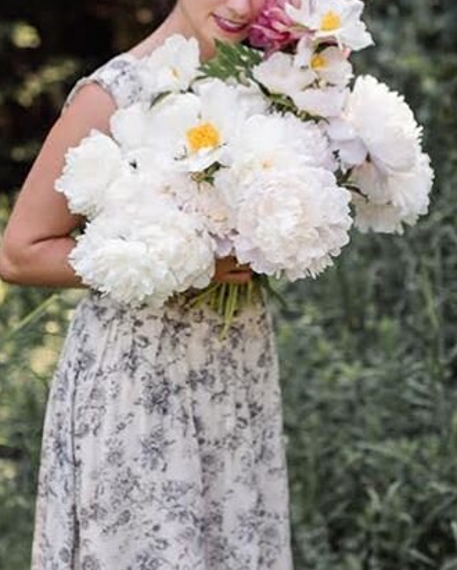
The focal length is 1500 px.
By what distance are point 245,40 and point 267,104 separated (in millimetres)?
228

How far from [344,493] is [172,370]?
1.69 meters

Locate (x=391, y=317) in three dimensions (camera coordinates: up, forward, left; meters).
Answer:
(-0.11, 4.99, -0.54)

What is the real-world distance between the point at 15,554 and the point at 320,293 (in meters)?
1.41

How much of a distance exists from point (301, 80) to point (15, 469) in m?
2.61

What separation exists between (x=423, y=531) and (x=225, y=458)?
1.44m

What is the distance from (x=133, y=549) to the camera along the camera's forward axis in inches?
106

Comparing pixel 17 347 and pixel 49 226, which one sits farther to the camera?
pixel 17 347

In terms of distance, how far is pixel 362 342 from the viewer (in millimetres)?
4854

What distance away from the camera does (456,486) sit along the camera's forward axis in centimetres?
399

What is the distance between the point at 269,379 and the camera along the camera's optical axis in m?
2.86

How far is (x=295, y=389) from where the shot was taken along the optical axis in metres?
4.56

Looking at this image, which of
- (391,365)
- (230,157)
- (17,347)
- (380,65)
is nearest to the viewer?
(230,157)

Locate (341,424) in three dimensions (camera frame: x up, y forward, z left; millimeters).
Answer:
(-412, 4433, -335)

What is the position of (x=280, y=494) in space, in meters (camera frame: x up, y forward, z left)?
(-0.41, 2.93, -0.10)

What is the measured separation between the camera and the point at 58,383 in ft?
9.14

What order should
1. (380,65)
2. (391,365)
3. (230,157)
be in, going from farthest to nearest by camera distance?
(380,65) > (391,365) > (230,157)

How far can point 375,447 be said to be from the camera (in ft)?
13.2

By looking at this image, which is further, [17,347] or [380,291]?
[380,291]

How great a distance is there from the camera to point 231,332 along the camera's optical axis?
109 inches

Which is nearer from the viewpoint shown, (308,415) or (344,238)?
(344,238)

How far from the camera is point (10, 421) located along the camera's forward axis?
4976mm

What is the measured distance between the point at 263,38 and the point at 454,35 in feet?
8.38
